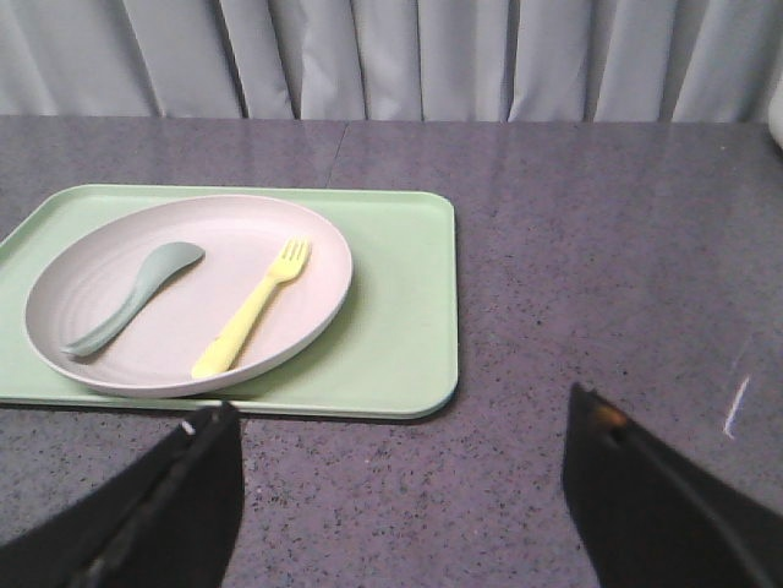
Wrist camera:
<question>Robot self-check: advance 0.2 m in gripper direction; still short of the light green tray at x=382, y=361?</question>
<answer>Yes</answer>
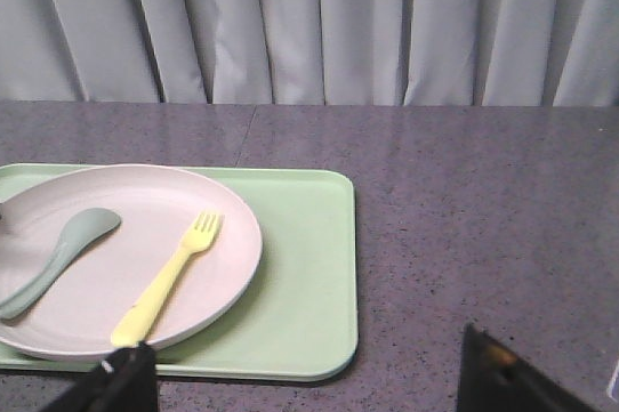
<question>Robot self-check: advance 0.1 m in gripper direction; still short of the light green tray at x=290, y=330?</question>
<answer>Yes</answer>
